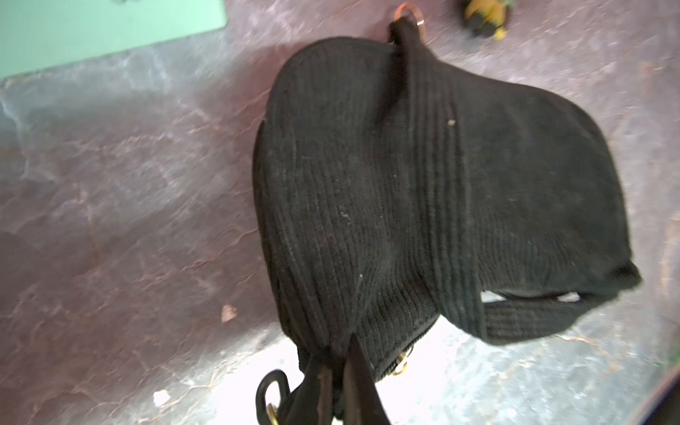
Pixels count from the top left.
Order pixel (614,202) and pixel (177,290) by distance to the camera: which is closest?
Answer: Pixel (177,290)
Order pixel (158,297) and pixel (480,404) by distance to the camera: which is closest?
Answer: Pixel (158,297)
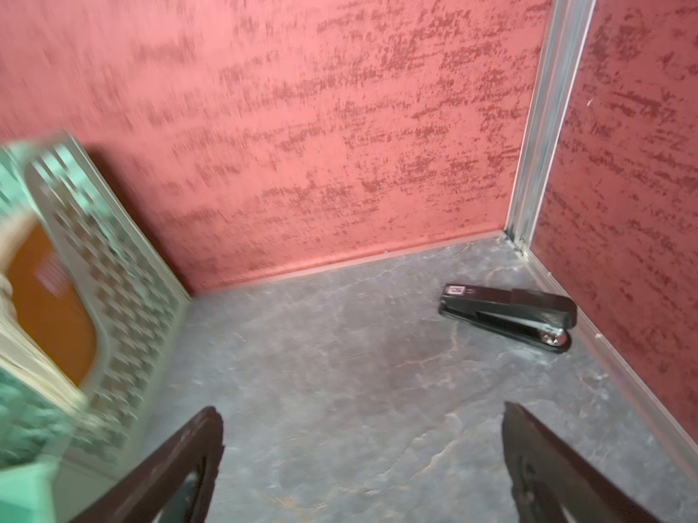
Order pixel (467,424) and pixel (114,289) by distance to the camera: which is closest?
Answer: Pixel (467,424)
Order pixel (533,43) and pixel (73,454) by distance to the camera: which is closest?
Answer: Pixel (73,454)
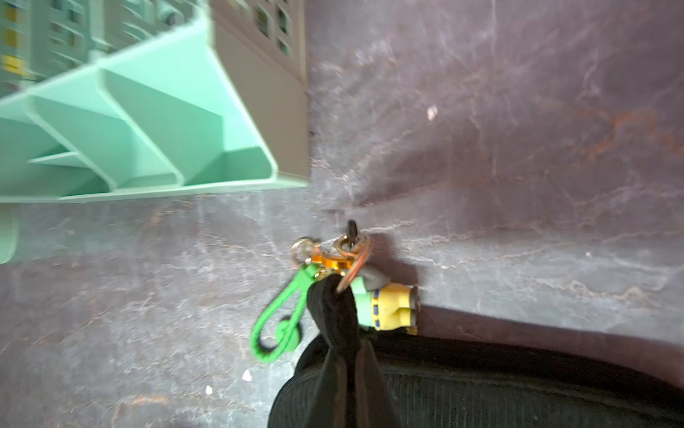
Order pixel (583,282) and pixel (251,243) by distance to the camera: which is closest?
Answer: Pixel (583,282)
Order pixel (309,101) and pixel (141,170) by distance to the camera: which is closest?
Answer: Pixel (309,101)
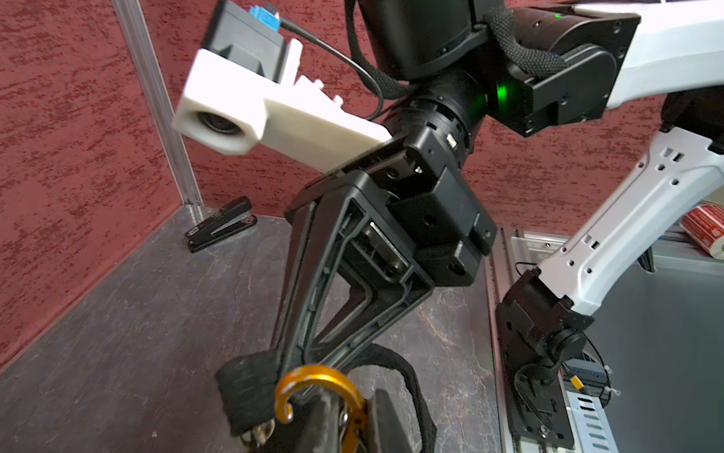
Order pixel (462,406) and pixel (497,206) by distance to the camera: which is closest?
Answer: Pixel (462,406)
Order pixel (80,392) and pixel (262,246) by distance to the camera: which is closest?
Answer: Pixel (80,392)
